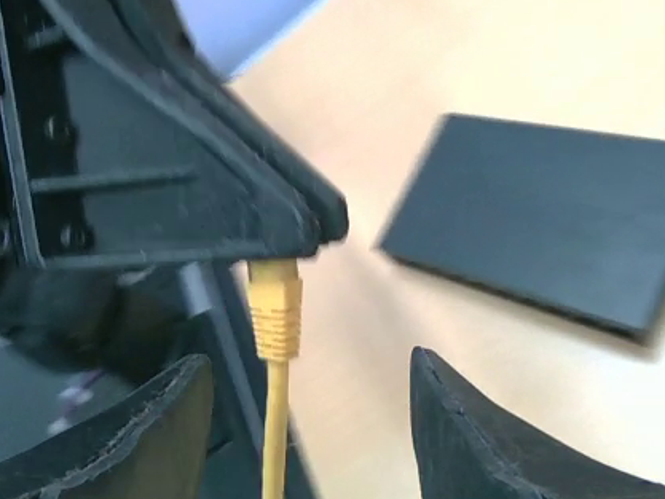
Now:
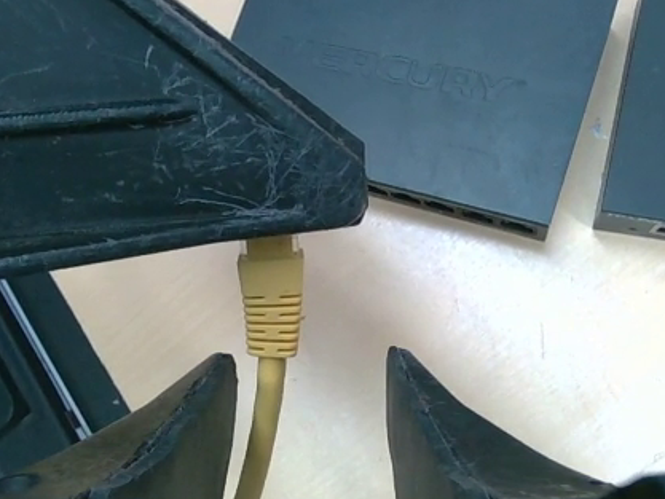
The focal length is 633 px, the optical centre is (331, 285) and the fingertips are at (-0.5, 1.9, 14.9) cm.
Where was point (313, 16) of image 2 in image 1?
[477, 163]
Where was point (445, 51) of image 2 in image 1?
[571, 192]
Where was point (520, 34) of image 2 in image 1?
[631, 179]
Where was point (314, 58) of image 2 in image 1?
[473, 192]
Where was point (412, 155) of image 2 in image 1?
[537, 270]
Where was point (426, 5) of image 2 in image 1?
[560, 157]
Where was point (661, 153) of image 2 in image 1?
out of view
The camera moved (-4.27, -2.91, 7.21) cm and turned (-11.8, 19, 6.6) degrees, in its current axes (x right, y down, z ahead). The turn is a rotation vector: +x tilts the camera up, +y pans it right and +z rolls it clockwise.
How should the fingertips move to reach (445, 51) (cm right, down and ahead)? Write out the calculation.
In image 1: (571, 192)
Lens distortion: small
With the camera's turn undone = (571, 192) rotated by (11.8, -19, -6.6) degrees = (337, 47)
Disparity in x = 337 - 445 = -108 px
Pixels from centre = 337 - 331 = 6 px
Depth = (focal length * move right - pixels from centre * move ahead) / disparity = (633 * (-4.27) - 6 * 7.21) / (-108) = (-2702.91 - 43.26) / (-108) = -2746.17 / (-108) = 25.4 cm
Right of the camera = (x - centre x) * depth / focal length = (445 - 331) * 25.4 / 633 = 4.6 cm
Down from the camera = (y - centre y) * depth / focal length = (51 - 285) * 25.4 / 633 = -9.4 cm
From the fingertips = (right, down, depth) - fingertips = (4.6, -9.4, 25.4) - (-0.5, 1.9, 14.9) = (5.1, -11.3, 10.5) cm
Between the fingers? no
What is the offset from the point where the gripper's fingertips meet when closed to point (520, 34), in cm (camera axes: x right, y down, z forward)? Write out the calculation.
In image 1: (631, 179)
Lens distortion: small
With the camera's turn undone = (631, 179) rotated by (11.8, -19, -6.6) degrees = (391, 32)
Disparity in x = 391 - 520 = -129 px
Pixels from centre = 391 - 331 = 60 px
Depth = (focal length * move right - pixels from centre * move ahead) / disparity = (633 * (-4.27) - 60 * 7.21) / (-129) = (-2702.91 - 432.6) / (-129) = -3135.51 / (-129) = 24.3 cm
Right of the camera = (x - centre x) * depth / focal length = (520 - 331) * 24.3 / 633 = 7.3 cm
Down from the camera = (y - centre y) * depth / focal length = (34 - 285) * 24.3 / 633 = -9.6 cm
From the fingertips = (right, down, depth) - fingertips = (7.3, -9.6, 24.3) - (-0.5, 1.9, 14.9) = (7.8, -11.5, 9.4) cm
Between the fingers? no
